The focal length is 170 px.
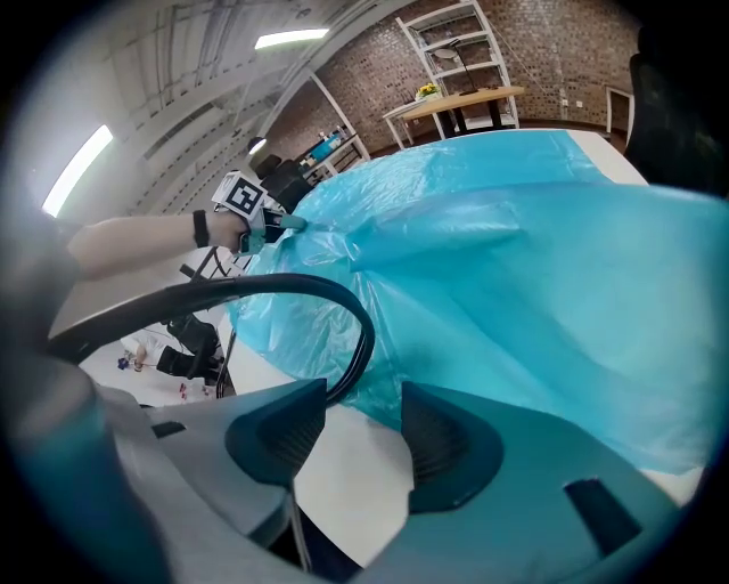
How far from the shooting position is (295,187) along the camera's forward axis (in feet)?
5.82

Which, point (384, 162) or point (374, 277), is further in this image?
point (384, 162)

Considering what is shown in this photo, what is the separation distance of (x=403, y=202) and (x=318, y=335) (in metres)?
0.21

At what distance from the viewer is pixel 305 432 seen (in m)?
0.07

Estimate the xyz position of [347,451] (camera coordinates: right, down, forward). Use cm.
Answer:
(-1.4, 11.8, 10.4)

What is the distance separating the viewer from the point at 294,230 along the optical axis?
1.309ft

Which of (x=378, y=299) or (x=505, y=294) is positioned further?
(x=378, y=299)

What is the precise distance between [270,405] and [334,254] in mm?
214

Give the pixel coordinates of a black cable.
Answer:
(345, 293)

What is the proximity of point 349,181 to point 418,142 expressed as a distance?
136.97 inches

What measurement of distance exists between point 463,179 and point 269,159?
2337 mm

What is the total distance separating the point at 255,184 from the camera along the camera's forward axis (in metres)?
0.25

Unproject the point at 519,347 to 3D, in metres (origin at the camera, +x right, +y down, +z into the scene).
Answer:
(0.095, 0.032, 0.084)

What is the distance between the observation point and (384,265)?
0.18m

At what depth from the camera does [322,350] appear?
172 millimetres

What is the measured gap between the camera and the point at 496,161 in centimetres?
16.8

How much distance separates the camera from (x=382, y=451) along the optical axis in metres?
0.10

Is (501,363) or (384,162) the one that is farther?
(384,162)
